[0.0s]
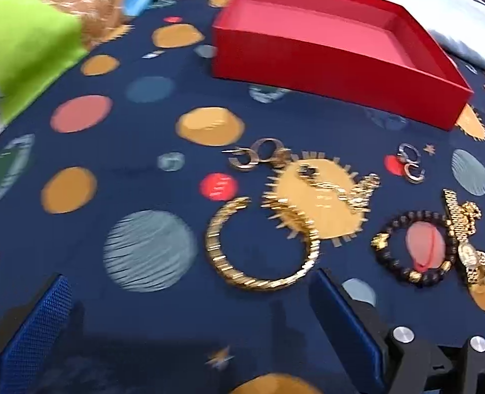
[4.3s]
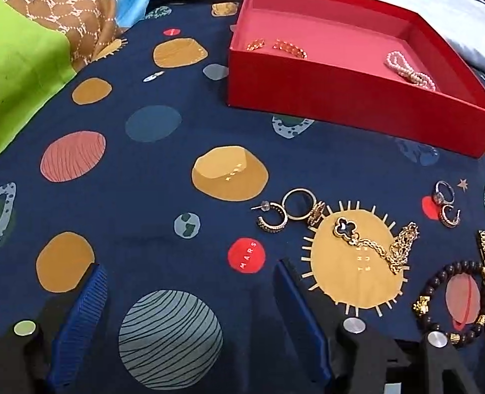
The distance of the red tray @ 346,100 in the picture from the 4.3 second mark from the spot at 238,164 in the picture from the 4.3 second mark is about 3.6 inches.
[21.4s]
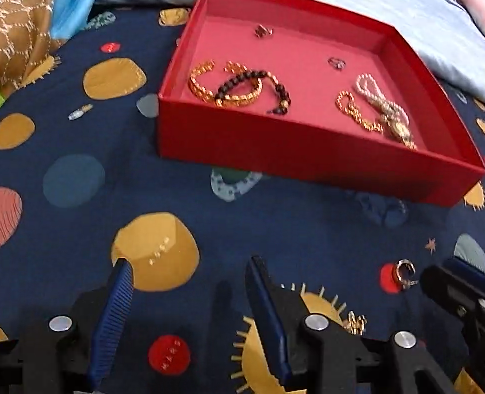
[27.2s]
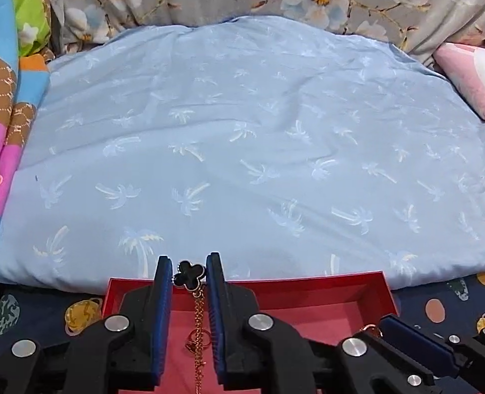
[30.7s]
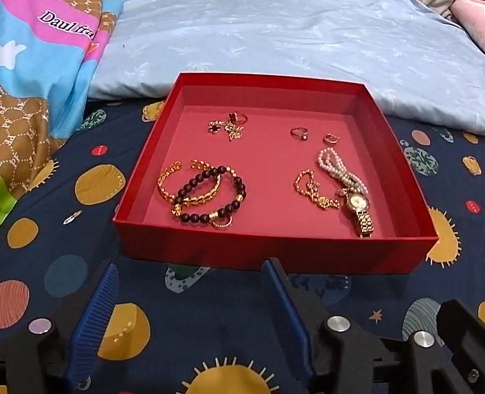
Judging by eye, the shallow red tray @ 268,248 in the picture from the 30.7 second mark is 8.1 inches from the camera.
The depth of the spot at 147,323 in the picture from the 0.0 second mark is 5.3 inches.
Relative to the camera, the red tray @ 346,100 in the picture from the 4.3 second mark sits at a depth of 8.0 inches.
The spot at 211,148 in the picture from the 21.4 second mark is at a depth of 7.1 inches.
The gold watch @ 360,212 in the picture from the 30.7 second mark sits 10.3 inches from the camera.
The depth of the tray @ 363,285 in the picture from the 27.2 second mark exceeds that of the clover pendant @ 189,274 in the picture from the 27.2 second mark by 5.6 inches.
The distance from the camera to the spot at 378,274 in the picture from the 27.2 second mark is 10.2 inches.
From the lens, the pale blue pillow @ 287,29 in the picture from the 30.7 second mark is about 21.1 inches away.
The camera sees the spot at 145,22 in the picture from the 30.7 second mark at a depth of 22.3 inches.
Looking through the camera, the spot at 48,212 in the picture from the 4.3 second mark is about 6.2 inches away.
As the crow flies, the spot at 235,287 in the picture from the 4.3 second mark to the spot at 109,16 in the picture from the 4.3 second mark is 12.7 inches.
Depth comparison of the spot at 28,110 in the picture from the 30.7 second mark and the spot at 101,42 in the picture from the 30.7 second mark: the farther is the spot at 101,42 in the picture from the 30.7 second mark.
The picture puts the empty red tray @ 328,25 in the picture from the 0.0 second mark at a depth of 14.2 inches.
